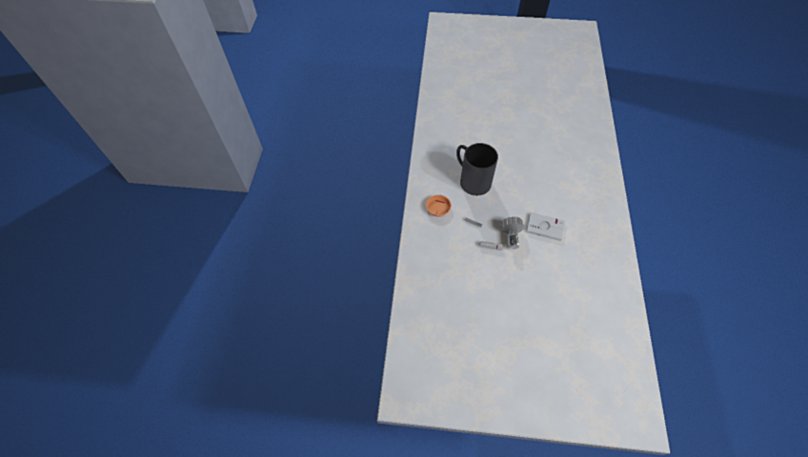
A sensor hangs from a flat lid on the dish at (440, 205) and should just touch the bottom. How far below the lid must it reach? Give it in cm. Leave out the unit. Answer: 1.1
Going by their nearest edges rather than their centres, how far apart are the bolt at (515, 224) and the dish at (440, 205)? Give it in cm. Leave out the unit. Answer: 12.2
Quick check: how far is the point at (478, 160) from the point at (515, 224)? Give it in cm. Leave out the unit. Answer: 19.6
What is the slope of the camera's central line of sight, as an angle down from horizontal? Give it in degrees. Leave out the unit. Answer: 58
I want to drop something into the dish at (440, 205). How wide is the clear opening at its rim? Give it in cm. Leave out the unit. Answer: 5.5
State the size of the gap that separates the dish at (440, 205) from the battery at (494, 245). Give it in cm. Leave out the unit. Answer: 10.3
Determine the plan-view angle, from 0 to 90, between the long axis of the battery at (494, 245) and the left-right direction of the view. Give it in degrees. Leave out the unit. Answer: 11
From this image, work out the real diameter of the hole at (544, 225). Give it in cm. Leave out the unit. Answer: 2.6
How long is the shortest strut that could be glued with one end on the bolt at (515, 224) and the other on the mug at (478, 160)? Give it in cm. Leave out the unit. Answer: 9.8
